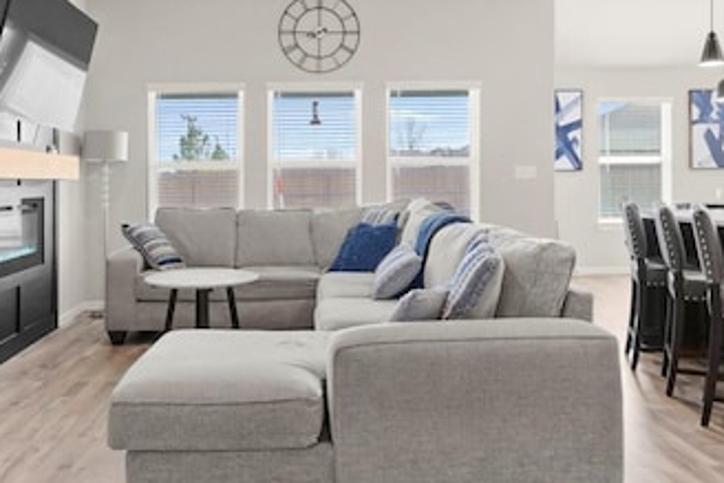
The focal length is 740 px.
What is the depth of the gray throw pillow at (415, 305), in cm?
256.4
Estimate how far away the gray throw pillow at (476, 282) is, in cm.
248.8
